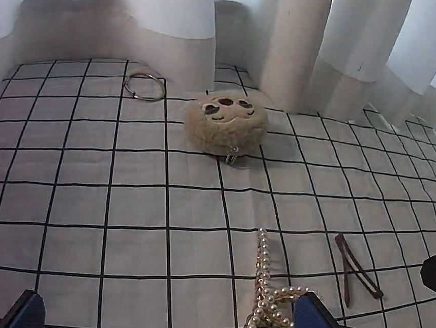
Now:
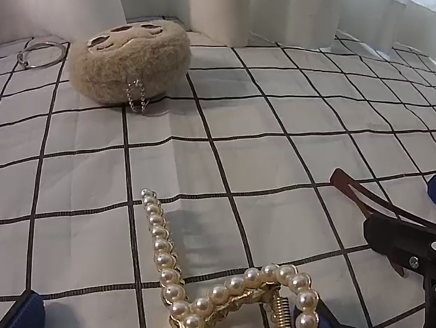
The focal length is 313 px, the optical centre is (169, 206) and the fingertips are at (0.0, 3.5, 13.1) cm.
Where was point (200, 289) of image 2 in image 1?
[273, 282]
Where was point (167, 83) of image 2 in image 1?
[251, 149]
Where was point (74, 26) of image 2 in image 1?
[178, 74]
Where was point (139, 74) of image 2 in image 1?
[238, 144]
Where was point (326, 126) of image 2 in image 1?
[340, 191]
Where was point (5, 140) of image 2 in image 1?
[133, 164]
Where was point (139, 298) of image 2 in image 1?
[233, 284]
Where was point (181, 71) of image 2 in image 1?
[260, 141]
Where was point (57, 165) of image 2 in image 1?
[179, 194]
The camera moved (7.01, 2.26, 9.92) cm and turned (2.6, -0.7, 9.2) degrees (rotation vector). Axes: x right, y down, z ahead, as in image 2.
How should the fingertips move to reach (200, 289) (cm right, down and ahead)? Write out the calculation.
In image 1: (273, 282)
Lens distortion: too large to triangulate
Depth by eye ≈ 12.0 cm
Right of the camera = (x - centre x) × depth / focal length = (200 - 169) × 12.0 / 313 = 1.2 cm
Down from the camera = (y - centre y) × depth / focal length = (289 - 206) × 12.0 / 313 = 3.2 cm
Offset = (right, down, depth) - fingertips = (1.2, 3.2, 12.0) - (0.0, 3.5, 13.1) = (1.2, -0.3, -1.1) cm
Between the fingers? yes
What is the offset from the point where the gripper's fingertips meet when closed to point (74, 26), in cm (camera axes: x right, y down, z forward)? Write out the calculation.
In image 1: (178, 74)
Lens distortion: too large to triangulate
Depth by eye ≈ 22.6 cm
Right of the camera ≈ -8.1 cm
Down from the camera ≈ -15.3 cm
Offset = (right, down, depth) - fingertips = (-8.1, -15.3, 22.6) - (0.0, 3.5, 13.1) = (-8.1, -18.8, 9.5) cm
Between the fingers? no
